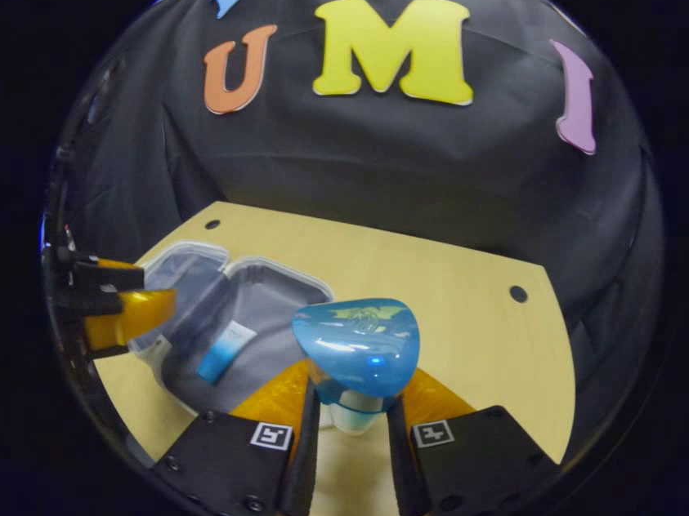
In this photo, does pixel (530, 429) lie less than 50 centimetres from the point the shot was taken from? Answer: Yes.
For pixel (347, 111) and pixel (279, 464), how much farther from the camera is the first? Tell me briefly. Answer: Close to 51.2 centimetres.
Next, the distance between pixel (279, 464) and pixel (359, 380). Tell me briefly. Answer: Straight line: 3.8 centimetres.
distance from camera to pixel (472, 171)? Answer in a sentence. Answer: It's 55.7 centimetres away.
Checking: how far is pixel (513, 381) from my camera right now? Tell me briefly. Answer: Maybe 31.8 centimetres.
